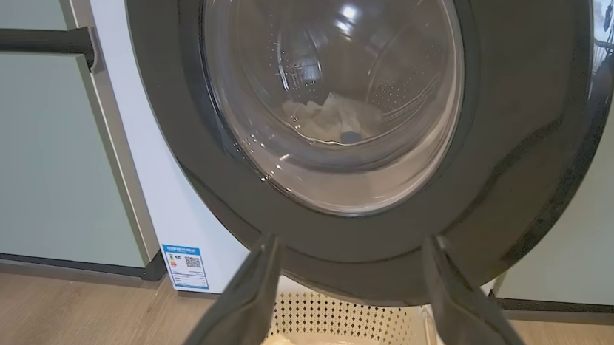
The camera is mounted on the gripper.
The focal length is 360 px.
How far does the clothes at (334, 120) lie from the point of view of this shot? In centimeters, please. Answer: 50.0 centimeters
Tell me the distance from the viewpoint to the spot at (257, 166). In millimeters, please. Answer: 510 millimeters
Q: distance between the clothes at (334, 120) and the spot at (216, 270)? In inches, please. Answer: 14.8 inches
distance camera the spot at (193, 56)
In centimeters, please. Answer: 46.3 centimeters
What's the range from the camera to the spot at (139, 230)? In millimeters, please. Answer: 657 millimeters
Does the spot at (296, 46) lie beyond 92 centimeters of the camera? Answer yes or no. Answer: no
